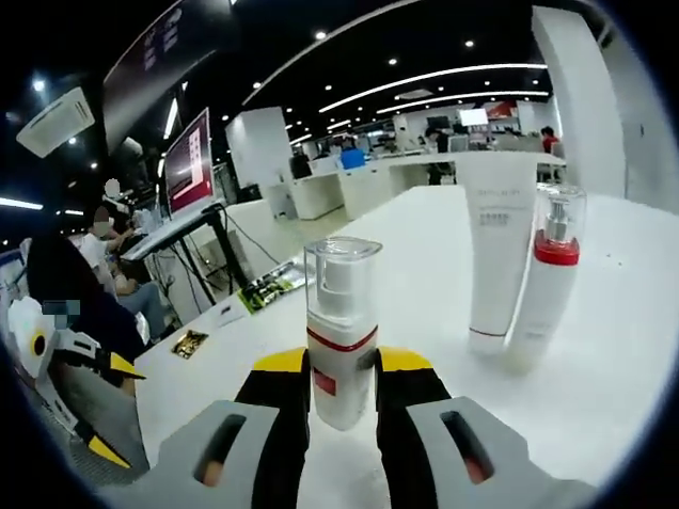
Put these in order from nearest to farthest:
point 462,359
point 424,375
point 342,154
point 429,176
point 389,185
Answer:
1. point 424,375
2. point 462,359
3. point 389,185
4. point 342,154
5. point 429,176

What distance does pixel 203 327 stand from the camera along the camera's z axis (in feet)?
1.123

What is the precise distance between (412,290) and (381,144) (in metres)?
5.949

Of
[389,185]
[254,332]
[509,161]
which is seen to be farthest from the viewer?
[389,185]

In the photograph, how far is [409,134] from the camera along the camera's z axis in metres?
5.306

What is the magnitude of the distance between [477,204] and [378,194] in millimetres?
2643

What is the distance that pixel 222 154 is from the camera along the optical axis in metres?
4.651

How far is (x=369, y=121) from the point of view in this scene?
208.73 inches

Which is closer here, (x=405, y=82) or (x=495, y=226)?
(x=495, y=226)

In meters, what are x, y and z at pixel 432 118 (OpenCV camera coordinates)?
(2.226, -3.231, 4.350)

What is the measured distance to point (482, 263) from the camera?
0.482 feet

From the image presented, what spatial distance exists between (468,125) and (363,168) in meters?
2.926

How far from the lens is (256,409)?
0.055 metres

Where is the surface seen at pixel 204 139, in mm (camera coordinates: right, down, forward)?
(-323, -273, 417)

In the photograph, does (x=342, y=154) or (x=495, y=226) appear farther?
(x=342, y=154)

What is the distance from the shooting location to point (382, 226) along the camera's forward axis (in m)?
0.584

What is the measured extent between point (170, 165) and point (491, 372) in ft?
2.933

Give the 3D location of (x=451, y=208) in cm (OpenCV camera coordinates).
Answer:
(32.5, -13.3, 59.3)

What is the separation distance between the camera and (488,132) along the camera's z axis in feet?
12.146

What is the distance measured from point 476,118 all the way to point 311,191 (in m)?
3.681

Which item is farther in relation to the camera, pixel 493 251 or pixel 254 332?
pixel 254 332

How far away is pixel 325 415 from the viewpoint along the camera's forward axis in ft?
0.381

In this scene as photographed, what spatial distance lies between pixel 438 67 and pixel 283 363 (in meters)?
5.334
